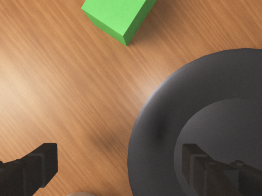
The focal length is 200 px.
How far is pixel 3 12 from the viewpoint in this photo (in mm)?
183

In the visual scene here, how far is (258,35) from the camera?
0.174 m

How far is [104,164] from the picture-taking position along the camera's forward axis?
7.45 inches

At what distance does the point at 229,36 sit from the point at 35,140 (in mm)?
200

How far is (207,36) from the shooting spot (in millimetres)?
176

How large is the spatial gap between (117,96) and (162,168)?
0.248 ft

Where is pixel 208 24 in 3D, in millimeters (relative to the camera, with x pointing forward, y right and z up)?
(175, 67, 64)

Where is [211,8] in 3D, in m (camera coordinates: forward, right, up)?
(0.174, 0.069, 0.077)

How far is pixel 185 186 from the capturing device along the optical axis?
0.601 feet

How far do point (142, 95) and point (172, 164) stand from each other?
0.223ft

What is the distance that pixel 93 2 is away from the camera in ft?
0.454

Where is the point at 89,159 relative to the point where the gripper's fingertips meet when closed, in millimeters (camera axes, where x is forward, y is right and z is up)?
(37, -31, -13)

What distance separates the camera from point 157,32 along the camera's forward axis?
0.583 feet

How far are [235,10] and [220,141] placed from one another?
0.377 ft

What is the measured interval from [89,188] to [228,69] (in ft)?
0.541

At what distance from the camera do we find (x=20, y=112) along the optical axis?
189mm

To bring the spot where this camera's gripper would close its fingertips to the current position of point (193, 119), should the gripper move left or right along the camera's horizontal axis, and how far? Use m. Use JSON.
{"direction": "right", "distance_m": 0.064}

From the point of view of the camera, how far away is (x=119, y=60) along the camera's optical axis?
18.1cm

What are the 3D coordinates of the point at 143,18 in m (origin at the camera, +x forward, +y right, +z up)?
(0.169, 0.011, 0.067)

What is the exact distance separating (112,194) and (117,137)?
0.182ft

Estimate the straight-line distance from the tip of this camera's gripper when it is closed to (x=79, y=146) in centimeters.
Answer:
5.4
